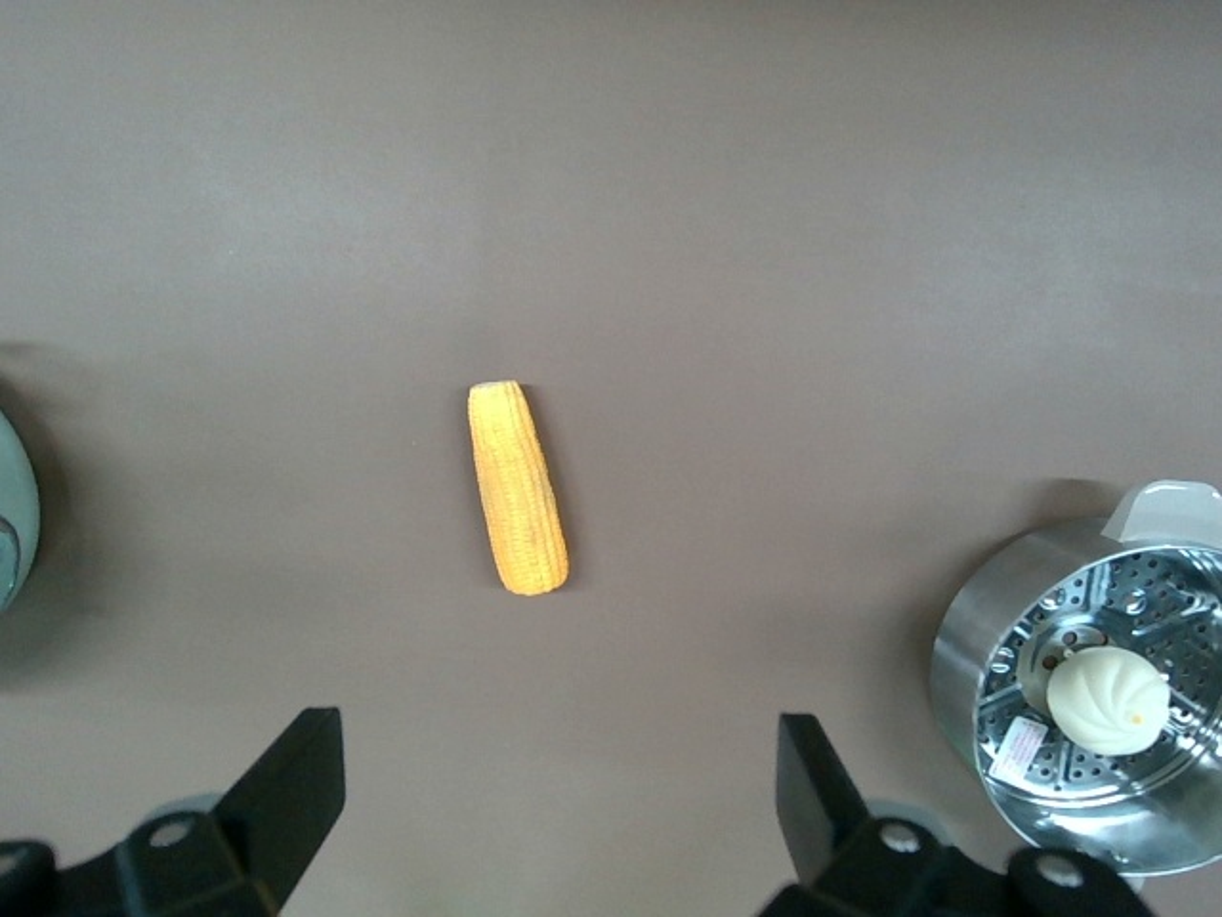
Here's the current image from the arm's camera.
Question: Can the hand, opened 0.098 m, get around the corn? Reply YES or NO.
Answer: YES

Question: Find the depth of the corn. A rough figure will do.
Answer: 0.51 m

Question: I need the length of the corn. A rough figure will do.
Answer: 0.15 m

